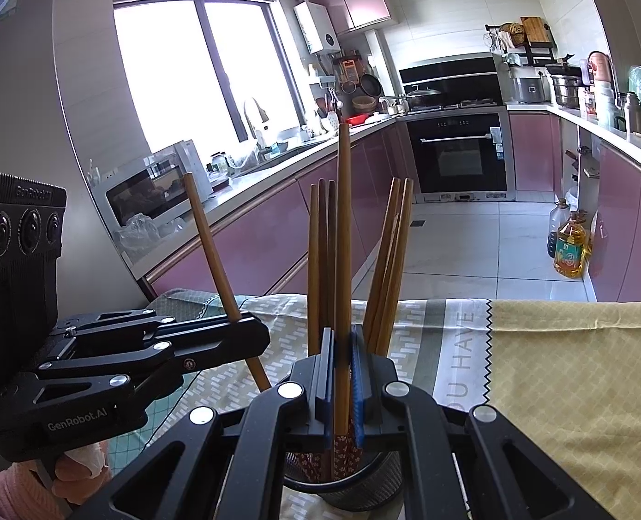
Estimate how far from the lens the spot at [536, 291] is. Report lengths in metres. It's 1.094 m away.
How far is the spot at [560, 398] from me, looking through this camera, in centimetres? 15.3 cm or so.
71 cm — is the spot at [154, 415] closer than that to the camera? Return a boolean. true
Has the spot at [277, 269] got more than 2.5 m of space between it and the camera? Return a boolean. false
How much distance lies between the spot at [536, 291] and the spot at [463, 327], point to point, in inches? 48.9 in or so.
